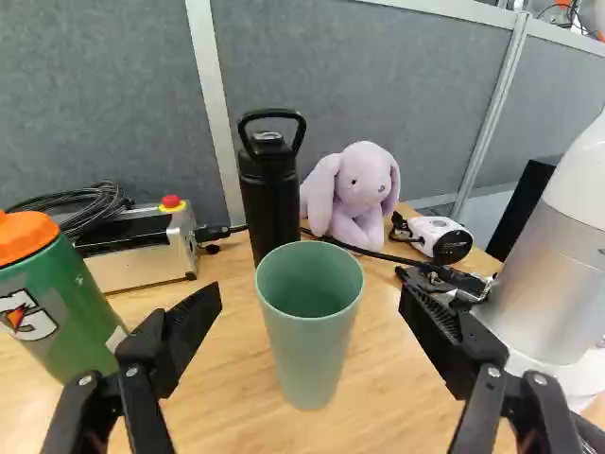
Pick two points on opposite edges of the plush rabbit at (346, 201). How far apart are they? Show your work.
Actual size ≈ 19.3 cm
Opposite edges: (337, 238), (363, 141)
Size in pixels = √((363 - 337)² + (238 - 141)²) = 100 px
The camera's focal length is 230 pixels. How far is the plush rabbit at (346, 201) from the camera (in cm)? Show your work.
Distance from the camera = focal length · actual size / size in pixels = 230 · 19.3 / 100 = 44.4 cm
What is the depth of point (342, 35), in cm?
48.2
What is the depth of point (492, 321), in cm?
29.4
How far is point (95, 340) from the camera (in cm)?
21.8
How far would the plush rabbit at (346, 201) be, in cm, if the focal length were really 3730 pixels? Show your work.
Distance from the camera = focal length · actual size / size in pixels = 3730 · 19.3 / 100 = 719.9 cm
